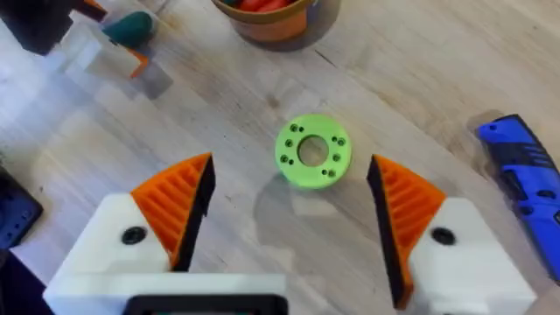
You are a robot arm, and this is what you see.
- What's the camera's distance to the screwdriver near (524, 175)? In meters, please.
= 0.333
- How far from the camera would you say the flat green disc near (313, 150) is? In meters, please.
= 0.388
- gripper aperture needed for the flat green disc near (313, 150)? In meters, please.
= 0.087
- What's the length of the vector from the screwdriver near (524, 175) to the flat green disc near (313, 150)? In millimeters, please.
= 223
